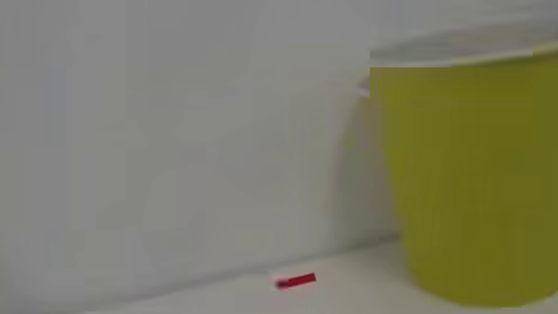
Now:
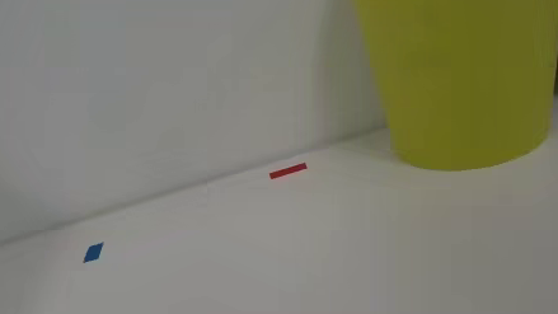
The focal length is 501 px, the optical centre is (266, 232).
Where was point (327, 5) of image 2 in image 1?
[346, 119]
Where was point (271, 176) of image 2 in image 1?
[277, 284]
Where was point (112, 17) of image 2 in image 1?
[125, 115]
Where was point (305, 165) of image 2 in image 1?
[314, 277]
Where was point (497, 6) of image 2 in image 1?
[531, 154]
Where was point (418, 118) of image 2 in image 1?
[439, 249]
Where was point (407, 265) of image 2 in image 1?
out of view
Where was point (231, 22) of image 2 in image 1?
[248, 129]
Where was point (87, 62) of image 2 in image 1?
[93, 158]
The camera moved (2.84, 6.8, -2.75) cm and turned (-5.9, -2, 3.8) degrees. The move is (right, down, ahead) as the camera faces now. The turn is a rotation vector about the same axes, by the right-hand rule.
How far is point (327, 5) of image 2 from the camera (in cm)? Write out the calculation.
Match in image 1: (346, 119)
Lens distortion: small
With the camera's turn undone = (346, 119) rotated by (5.9, 2, -3.8) degrees = (357, 57)
Shift in y = 57 − 5 = 52 px
Pixels from centre = 57 − 232 = -175 px
Depth = (focal length × move down − pixels from centre × move ahead) / shift = (501 × 6.8 − (-175) × (-2.75)) / 52 = (3406.8 − 481.25) / 52 = 2925.55 / 52 = 56.3 cm
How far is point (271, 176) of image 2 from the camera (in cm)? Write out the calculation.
Match in image 1: (277, 284)
Lens distortion: small
With the camera's turn undone = (277, 284) rotated by (5.9, 2, -3.8) degrees = (296, 231)
Shift in y = 231 − 176 = 55 px
Pixels from centre = 231 − 232 = -1 px
Depth = (focal length × move down − pixels from centre × move ahead) / shift = (501 × 6.8 − (-1) × (-2.75)) / 55 = (3406.8 − 2.75) / 55 = 3404.05 / 55 = 61.9 cm
